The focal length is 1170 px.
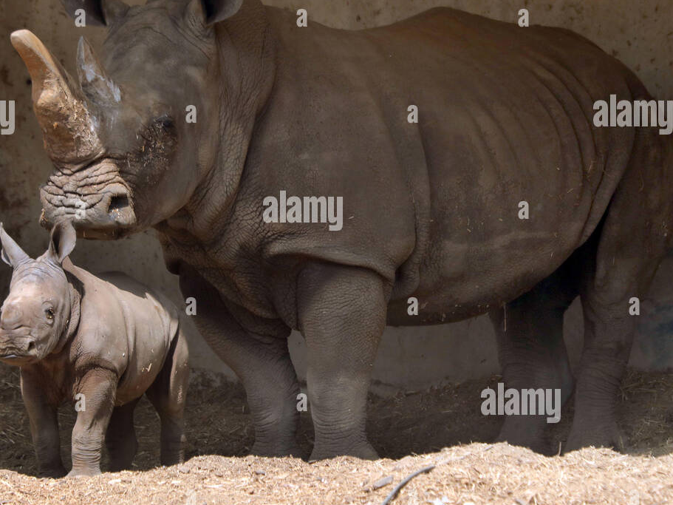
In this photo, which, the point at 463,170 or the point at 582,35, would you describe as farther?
the point at 582,35

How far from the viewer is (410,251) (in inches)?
231

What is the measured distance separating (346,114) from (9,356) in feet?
6.51

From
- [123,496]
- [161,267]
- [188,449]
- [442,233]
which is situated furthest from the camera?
[161,267]

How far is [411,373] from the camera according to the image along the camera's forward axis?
332 inches

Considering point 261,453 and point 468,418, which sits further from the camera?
point 468,418

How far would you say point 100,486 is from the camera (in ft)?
16.0

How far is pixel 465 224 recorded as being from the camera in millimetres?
6197

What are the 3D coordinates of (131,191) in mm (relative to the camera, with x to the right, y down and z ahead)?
(-871, -258, 4980)

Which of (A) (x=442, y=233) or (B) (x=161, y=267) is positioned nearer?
(A) (x=442, y=233)

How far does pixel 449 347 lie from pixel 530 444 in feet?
4.06

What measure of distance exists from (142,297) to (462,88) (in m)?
2.13

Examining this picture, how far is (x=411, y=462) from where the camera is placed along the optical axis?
15.9 ft

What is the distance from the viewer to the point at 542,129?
22.0ft

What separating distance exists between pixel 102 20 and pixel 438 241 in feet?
6.76

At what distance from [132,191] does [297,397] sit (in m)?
1.86

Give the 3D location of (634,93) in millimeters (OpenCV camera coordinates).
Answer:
(1820, -971, 7233)

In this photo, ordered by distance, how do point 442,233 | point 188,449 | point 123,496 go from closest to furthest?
point 123,496
point 442,233
point 188,449

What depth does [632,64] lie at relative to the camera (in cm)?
803

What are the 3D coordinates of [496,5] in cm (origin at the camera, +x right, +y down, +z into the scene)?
(112, -172, 821)

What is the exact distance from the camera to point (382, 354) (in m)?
8.48

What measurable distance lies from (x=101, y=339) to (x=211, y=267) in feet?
2.16

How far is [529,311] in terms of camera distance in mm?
7580
